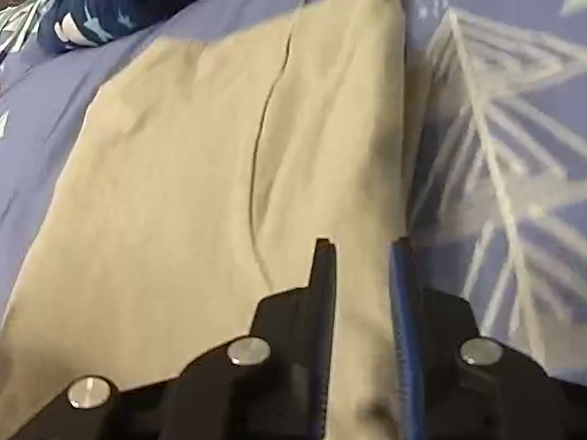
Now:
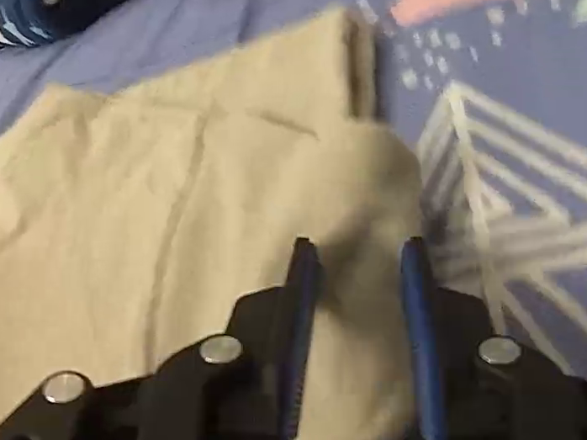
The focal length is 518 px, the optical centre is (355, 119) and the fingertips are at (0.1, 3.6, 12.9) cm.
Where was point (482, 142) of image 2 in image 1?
[468, 36]
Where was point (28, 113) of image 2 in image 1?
[141, 56]
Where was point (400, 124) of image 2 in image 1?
[417, 37]
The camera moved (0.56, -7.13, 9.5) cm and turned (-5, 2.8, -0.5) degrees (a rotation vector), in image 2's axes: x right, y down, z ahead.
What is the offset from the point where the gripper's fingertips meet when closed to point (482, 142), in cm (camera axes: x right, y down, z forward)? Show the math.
Same point in image 1: (468, 36)
Lens distortion: small
Without the rotation = (468, 36) rotated by (5, -2.8, 0.5) degrees = (444, -9)
Disparity in y = -9 - 142 = -151 px
Pixels from centre = -9 - 119 = -128 px
Depth = (focal length * move down - pixels from centre * move ahead) / disparity = (518 * (-7.13) - (-128) * 9.5) / (-151) = (-3693.34 - (-1216)) / (-151) = -2477.34 / (-151) = 16.4 cm
Right of the camera = (x - centre x) * depth / focal length = (482 - 355) * 16.4 / 518 = 4.0 cm
Down from the camera = (y - centre y) * depth / focal length = (142 - 119) * 16.4 / 518 = 0.7 cm
From the fingertips = (right, down, depth) - fingertips = (4.0, 0.7, 16.4) - (0.1, 3.6, 12.9) = (3.9, -2.9, 3.5) cm
If I closed now, would that point be between the fingertips? no
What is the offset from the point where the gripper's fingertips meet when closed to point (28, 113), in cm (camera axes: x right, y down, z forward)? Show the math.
Same point in image 1: (141, 56)
Lens distortion: noticeable, but triangulation still works here
Without the rotation = (141, 56) rotated by (5, -2.8, 0.5) degrees = (108, 6)
Disparity in y = 6 - 113 = -107 px
Pixels from centre = 6 - 119 = -113 px
Depth = (focal length * move down - pixels from centre * move ahead) / disparity = (518 * (-7.13) - (-113) * 9.5) / (-107) = (-3693.34 - (-1073.5)) / (-107) = -2619.84 / (-107) = 24.5 cm
Right of the camera ≈ -18.1 cm
Down from the camera ≈ -0.4 cm
From the fingertips = (right, down, depth) - fingertips = (-18.1, -0.4, 24.5) - (0.1, 3.6, 12.9) = (-18.2, -4.0, 11.6) cm
If I closed now, would that point be between the fingertips? no
